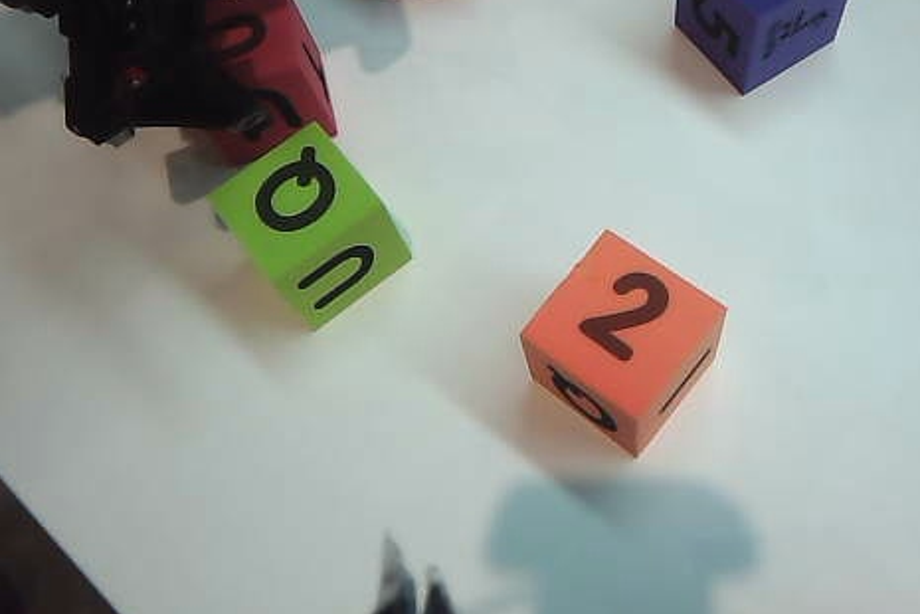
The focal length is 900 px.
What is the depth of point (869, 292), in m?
0.350
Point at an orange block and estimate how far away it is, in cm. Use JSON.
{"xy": [620, 341], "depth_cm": 30.1}
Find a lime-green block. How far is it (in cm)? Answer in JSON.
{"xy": [303, 212], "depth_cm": 33.9}
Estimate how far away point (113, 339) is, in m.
0.383
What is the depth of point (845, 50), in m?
0.399
